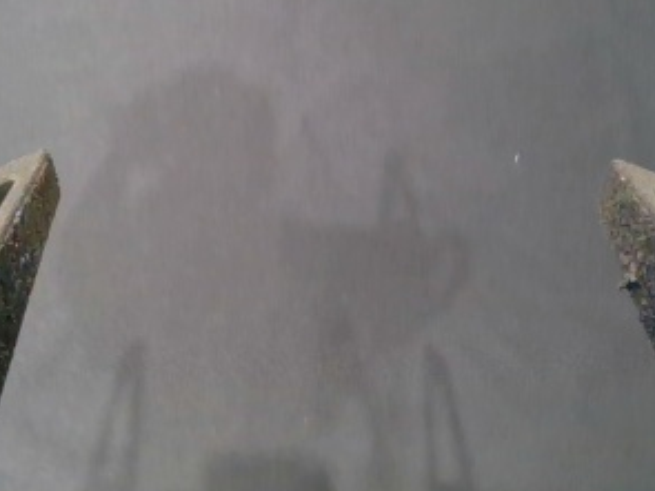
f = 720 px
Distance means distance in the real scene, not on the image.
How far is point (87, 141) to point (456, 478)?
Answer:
Approx. 0.175m.
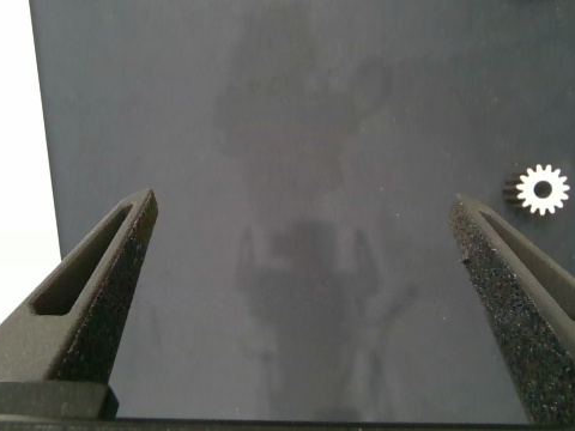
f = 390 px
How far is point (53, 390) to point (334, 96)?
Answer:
Approx. 0.347m.
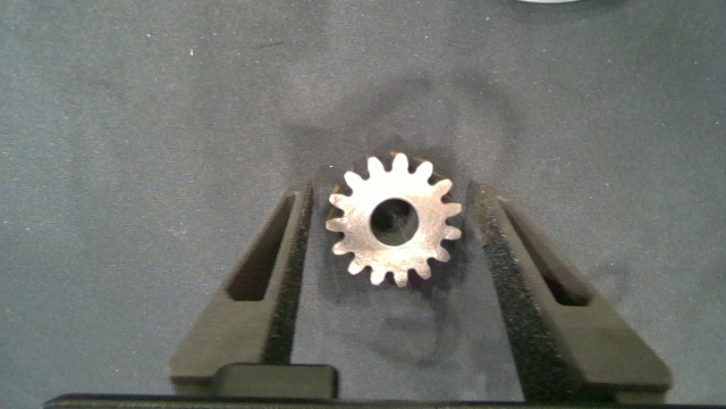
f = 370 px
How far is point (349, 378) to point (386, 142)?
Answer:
Approx. 0.097m.
